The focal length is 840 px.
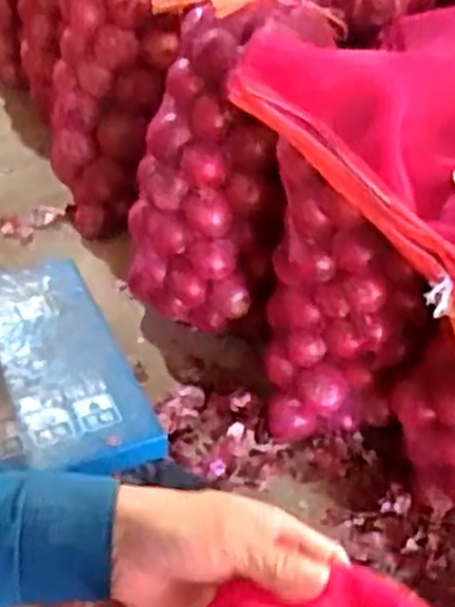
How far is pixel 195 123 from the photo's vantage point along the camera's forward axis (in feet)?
5.065

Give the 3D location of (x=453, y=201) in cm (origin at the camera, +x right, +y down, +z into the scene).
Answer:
(29.4, -13.2, 108.8)

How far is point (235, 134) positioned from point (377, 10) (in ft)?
1.355

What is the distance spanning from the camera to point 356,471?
1424 mm

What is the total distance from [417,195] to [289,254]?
270 millimetres

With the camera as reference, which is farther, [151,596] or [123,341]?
[123,341]

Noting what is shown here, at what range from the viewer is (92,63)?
2.014 metres

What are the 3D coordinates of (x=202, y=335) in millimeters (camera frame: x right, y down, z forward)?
(-50, 67, 1724)

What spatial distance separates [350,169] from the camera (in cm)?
116.9

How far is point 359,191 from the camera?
1159 millimetres

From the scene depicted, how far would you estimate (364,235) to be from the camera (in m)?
1.235

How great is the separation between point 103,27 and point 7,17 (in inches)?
33.63

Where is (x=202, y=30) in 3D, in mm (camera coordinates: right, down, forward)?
(-42, -482, 1532)

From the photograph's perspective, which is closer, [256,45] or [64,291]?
[256,45]

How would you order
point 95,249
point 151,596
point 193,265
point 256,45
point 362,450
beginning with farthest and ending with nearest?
point 95,249
point 193,265
point 362,450
point 256,45
point 151,596

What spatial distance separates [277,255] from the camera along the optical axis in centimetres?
139.3

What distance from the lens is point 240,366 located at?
5.424 feet

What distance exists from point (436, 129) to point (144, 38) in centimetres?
90.6

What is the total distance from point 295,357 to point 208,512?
3.450 ft

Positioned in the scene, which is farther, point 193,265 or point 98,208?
point 98,208

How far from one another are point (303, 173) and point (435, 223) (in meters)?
0.233

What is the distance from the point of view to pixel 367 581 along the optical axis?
400mm

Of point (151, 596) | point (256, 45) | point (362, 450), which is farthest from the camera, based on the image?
point (362, 450)
